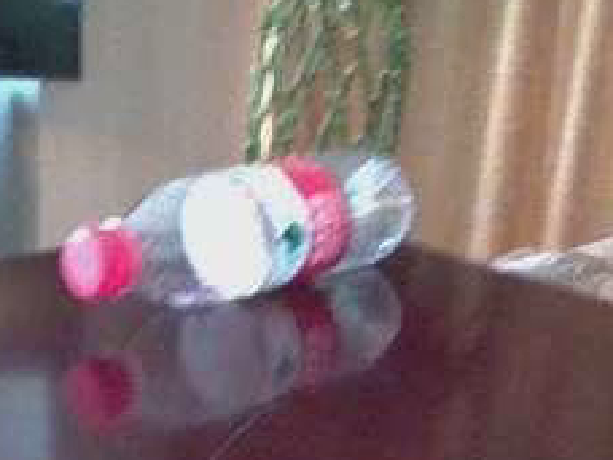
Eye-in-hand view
Say the depth of the red cap at pixel (100, 256). Measure in inches. Leave out the unit.

17.9

Say how far the red cap at pixel (100, 256) is from the bottle at pixel (224, 235). Measure in inches. Leave out the unit.

2.9

What is the distance between the camera and the bottle at pixel (224, 235)? Measure in inches. Leave out the unit.

19.8

gripper aperture needed for the red cap at pixel (100, 256)? Measure in inches. Leave out the unit.

1.4

